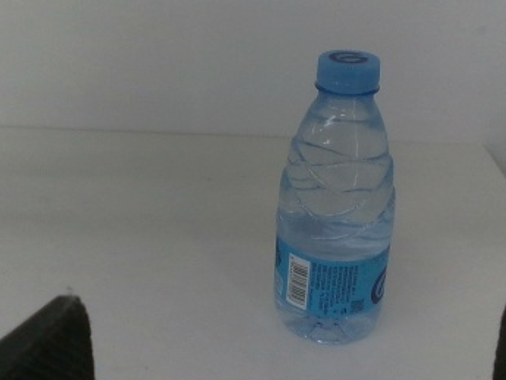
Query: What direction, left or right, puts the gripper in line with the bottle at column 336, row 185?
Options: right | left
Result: right
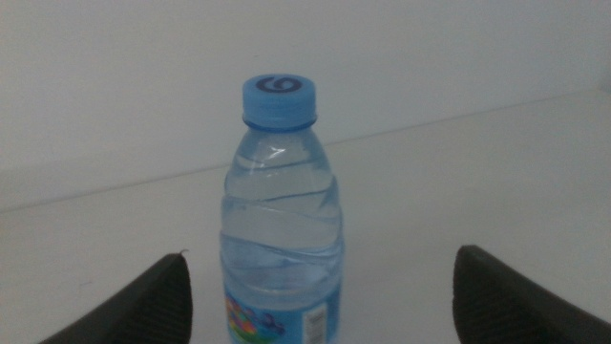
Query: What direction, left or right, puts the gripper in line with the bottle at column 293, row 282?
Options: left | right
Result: left
